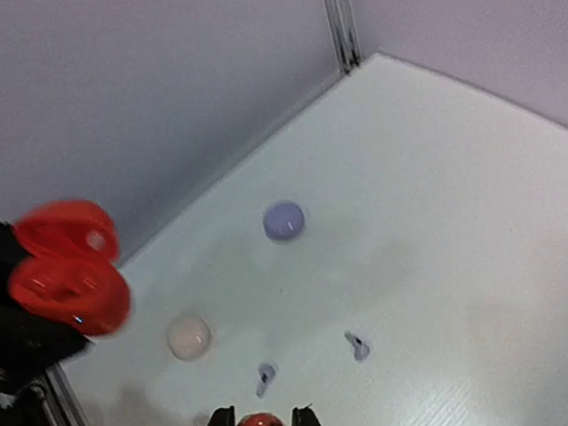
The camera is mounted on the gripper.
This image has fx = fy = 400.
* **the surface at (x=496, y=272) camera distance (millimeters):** 380
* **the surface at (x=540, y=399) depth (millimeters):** 292
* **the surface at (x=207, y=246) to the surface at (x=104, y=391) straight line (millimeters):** 220
